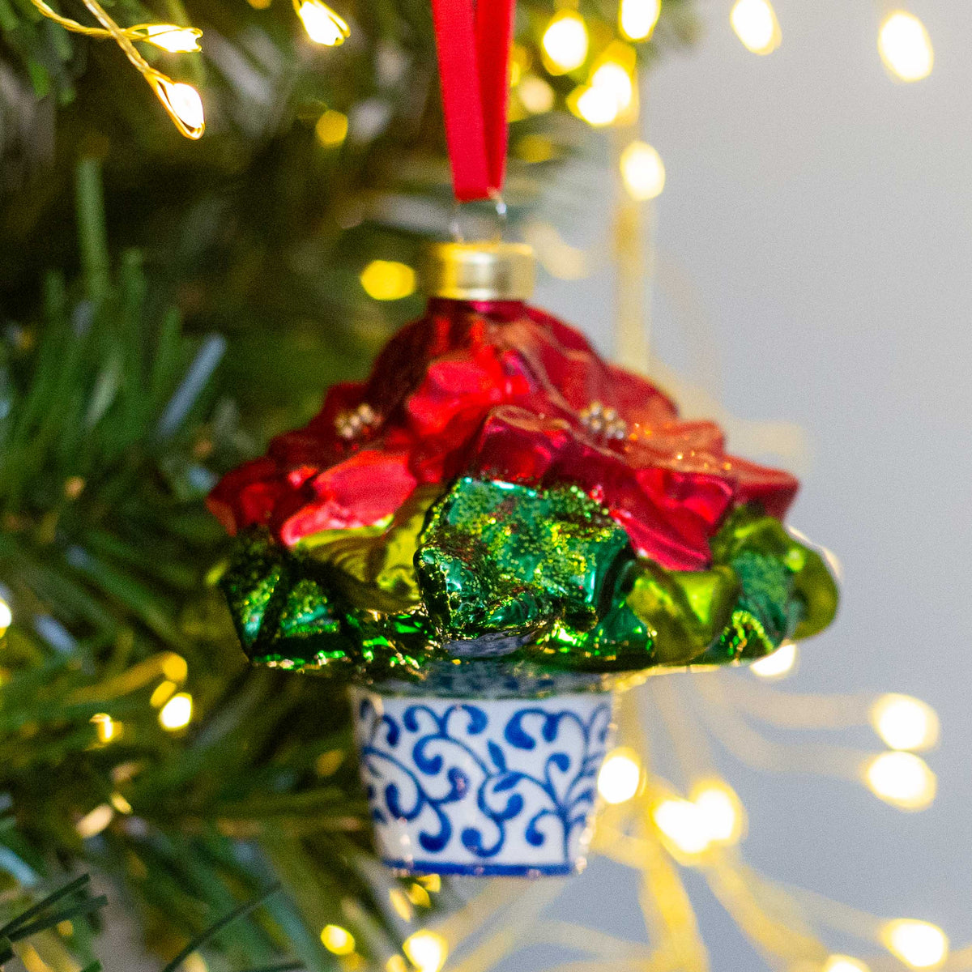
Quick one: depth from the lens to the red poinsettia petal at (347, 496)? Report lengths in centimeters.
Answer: 28.1 centimeters
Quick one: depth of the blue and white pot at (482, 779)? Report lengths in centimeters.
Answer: 30.4 centimeters
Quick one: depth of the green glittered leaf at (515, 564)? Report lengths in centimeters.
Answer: 26.7 centimeters
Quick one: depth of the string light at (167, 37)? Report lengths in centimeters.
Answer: 25.1 centimeters
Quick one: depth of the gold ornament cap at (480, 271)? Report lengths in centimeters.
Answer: 30.8 centimeters
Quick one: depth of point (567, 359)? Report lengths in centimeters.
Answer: 30.9 centimeters
